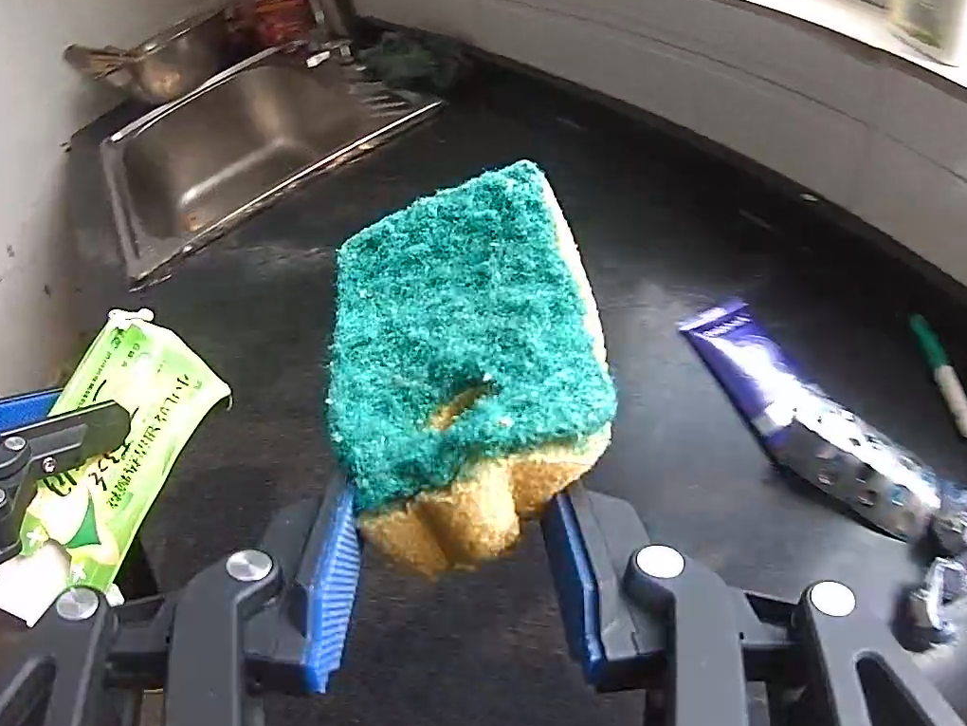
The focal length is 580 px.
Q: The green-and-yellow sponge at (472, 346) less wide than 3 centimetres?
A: No
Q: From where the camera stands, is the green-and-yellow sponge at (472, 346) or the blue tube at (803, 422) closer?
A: The green-and-yellow sponge
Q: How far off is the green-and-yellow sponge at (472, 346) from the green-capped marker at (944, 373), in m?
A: 0.366 metres
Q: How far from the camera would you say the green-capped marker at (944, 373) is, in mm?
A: 282 millimetres
